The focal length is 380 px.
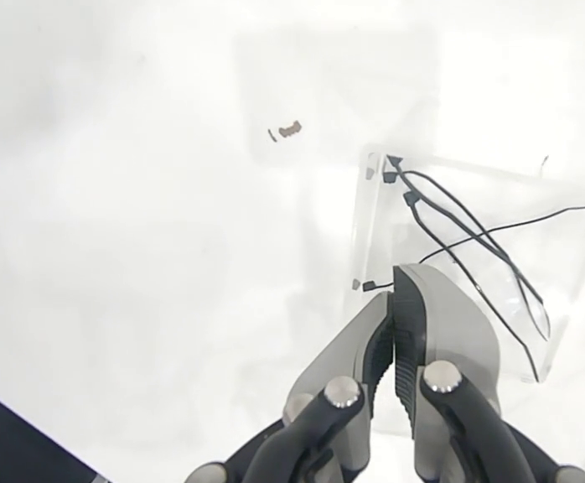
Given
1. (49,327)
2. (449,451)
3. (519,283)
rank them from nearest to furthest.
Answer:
(449,451) → (519,283) → (49,327)

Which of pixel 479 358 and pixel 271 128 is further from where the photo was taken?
pixel 271 128

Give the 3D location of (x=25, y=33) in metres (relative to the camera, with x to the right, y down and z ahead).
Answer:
(-0.085, -0.068, 0.166)

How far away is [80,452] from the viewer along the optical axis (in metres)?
0.233

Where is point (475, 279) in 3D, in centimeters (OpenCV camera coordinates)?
(7.4, 1.5, 13.7)

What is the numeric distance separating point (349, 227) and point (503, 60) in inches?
3.06

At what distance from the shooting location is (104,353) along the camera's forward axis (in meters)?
0.205

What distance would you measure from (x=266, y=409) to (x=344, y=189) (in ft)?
0.389

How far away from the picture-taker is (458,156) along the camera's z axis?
5.01 inches

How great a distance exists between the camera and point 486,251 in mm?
133

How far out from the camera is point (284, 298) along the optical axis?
0.167 meters

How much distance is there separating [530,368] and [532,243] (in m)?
0.059

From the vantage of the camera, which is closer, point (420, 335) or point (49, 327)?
point (420, 335)

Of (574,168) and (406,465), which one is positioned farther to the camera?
(406,465)

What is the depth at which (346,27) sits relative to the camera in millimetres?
129

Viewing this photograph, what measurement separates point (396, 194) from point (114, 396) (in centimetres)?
17.7

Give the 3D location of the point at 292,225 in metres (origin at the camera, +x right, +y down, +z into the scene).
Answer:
(0.002, -0.006, 0.156)

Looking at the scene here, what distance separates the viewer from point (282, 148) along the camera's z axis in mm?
148

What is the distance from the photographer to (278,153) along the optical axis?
0.490 ft

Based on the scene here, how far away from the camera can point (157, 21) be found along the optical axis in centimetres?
14.9

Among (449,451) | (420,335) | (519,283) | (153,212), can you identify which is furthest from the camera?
(153,212)

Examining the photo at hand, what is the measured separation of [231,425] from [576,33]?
0.727 feet

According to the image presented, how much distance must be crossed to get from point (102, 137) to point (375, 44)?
107 mm
